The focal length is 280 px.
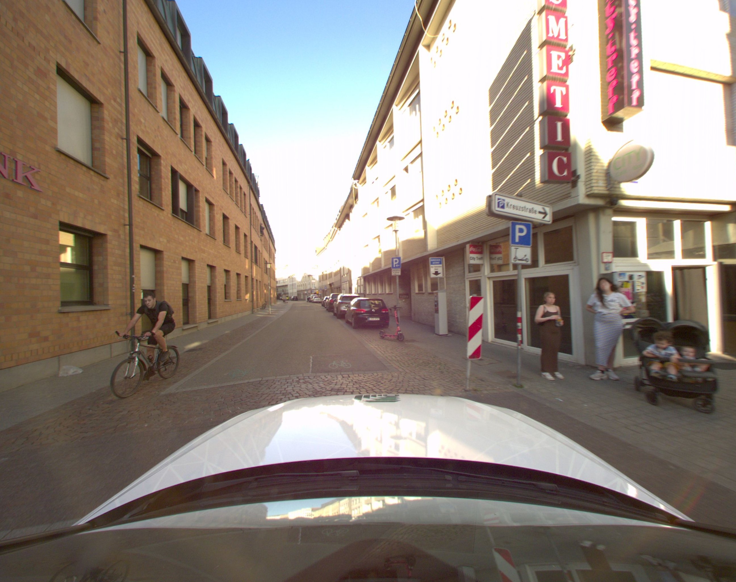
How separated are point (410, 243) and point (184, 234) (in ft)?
35.0

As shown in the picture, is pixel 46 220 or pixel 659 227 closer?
pixel 46 220

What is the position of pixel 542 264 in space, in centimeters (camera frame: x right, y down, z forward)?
(410, -58, 667)

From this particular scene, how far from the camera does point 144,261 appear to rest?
10148mm

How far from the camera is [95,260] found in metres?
7.94

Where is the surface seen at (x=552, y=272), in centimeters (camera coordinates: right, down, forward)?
(410, -37, 631)

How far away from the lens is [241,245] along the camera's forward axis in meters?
23.1

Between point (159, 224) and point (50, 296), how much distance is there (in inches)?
211

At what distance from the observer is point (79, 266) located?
750cm

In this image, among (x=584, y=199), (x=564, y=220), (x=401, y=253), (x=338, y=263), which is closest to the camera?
(x=584, y=199)

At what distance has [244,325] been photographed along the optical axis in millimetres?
16442

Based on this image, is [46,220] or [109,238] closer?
[46,220]

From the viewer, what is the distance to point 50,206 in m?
6.26

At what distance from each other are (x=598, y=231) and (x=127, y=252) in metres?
12.7

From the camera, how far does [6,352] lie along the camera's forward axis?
17.3 ft

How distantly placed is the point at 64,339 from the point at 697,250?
1480 centimetres

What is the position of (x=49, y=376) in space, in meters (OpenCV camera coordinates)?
(-7.16, 1.90, 6.10)

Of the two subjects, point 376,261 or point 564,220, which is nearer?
point 564,220

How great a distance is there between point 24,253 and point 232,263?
14.7 m

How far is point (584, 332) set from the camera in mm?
5599

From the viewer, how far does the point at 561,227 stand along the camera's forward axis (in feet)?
20.2

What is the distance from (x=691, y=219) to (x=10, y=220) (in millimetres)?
14205

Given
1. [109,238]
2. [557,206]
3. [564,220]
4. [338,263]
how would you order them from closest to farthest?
[557,206]
[564,220]
[109,238]
[338,263]
